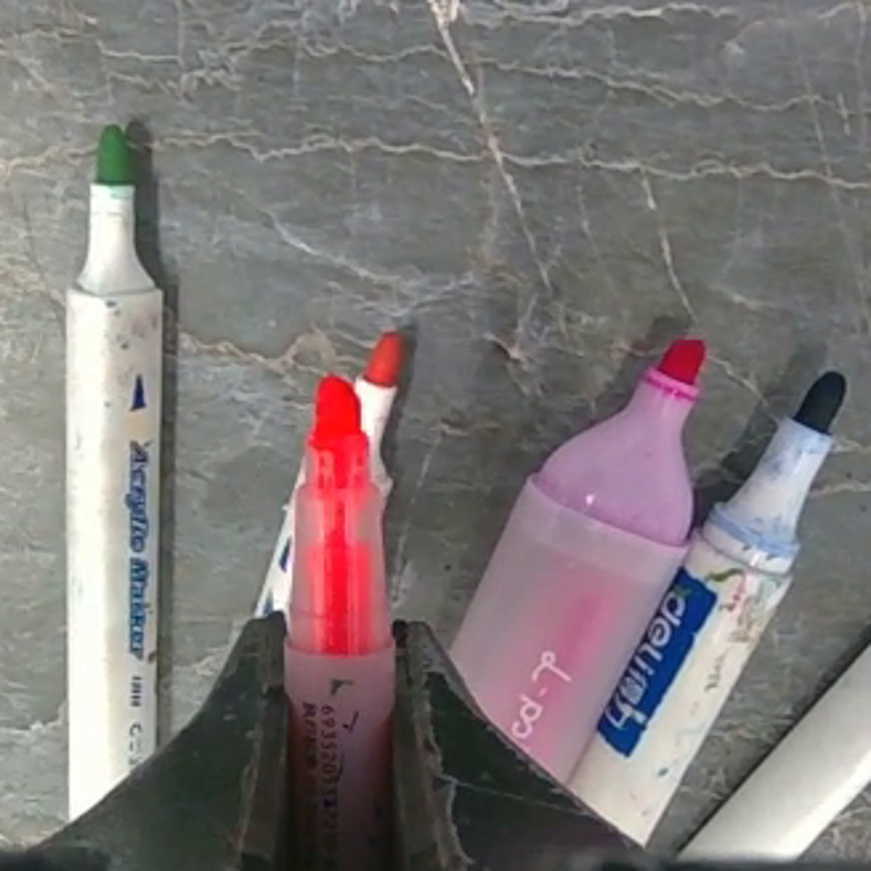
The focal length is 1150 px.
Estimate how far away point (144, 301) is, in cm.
14.9
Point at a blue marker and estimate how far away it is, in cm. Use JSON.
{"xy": [715, 614], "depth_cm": 15.3}
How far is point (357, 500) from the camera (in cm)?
11.4
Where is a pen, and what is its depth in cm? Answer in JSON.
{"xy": [112, 309], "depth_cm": 14.7}
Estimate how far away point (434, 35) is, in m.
0.143
